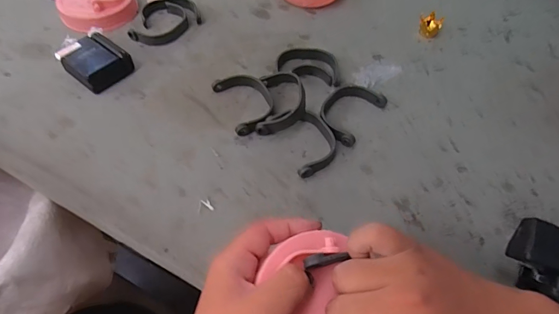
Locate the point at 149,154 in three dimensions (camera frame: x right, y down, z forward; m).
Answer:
(-0.126, -0.002, 0.369)

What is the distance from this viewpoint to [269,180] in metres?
0.354

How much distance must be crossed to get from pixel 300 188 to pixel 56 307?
244mm

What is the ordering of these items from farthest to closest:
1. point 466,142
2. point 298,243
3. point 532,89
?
point 532,89 > point 466,142 > point 298,243

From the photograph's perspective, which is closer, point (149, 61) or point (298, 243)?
point (298, 243)

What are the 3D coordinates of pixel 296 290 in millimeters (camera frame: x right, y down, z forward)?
(9, 70, 201)

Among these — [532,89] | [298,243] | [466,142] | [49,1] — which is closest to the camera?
[298,243]

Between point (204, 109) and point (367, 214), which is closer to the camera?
point (367, 214)

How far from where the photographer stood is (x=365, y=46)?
471 millimetres

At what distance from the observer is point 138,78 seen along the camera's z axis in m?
0.429

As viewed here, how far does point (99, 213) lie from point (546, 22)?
0.581m

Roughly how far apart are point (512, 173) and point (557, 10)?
0.308 m

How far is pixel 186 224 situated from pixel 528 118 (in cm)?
36.5

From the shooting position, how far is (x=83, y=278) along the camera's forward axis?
1.219 ft

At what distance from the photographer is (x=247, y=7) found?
1.688 feet

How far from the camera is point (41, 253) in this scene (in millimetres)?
337

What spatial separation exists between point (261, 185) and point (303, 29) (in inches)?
9.47

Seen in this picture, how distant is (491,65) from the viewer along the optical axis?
0.457 meters

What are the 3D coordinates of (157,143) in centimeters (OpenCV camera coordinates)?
(-12.0, -1.4, 37.7)

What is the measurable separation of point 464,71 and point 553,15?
187 millimetres

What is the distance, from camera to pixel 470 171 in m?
0.365

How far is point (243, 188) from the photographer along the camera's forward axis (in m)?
0.349
